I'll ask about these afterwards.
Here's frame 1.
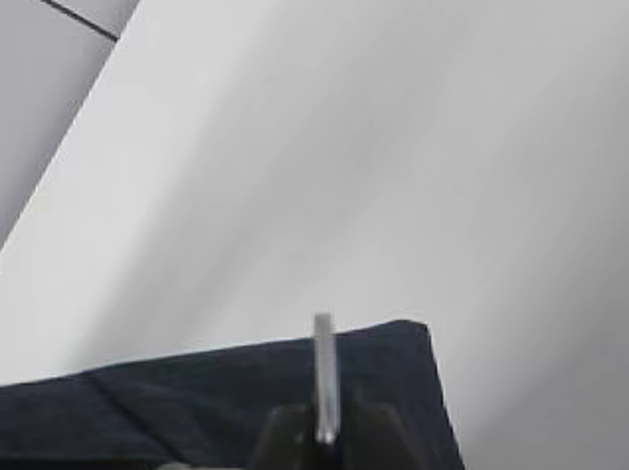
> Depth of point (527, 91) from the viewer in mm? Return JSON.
{"estimate_mm": 334}
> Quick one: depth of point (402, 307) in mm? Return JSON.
{"estimate_mm": 342}
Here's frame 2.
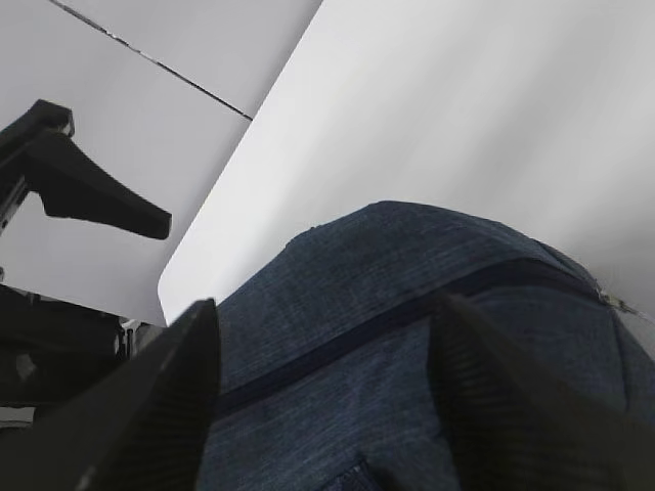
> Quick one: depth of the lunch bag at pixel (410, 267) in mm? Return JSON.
{"estimate_mm": 191}
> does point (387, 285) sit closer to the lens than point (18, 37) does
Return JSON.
{"estimate": true}
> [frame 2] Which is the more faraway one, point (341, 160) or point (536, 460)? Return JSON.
{"estimate": "point (341, 160)"}
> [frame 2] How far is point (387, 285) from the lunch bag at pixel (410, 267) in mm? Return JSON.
{"estimate_mm": 12}
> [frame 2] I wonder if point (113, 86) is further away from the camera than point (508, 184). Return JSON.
{"estimate": true}
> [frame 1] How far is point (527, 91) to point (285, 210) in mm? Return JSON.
{"estimate_mm": 136}
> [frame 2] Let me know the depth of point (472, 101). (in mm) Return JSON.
{"estimate_mm": 449}
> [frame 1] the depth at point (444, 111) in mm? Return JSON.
{"estimate_mm": 368}
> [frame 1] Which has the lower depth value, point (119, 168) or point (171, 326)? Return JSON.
{"estimate": "point (171, 326)"}
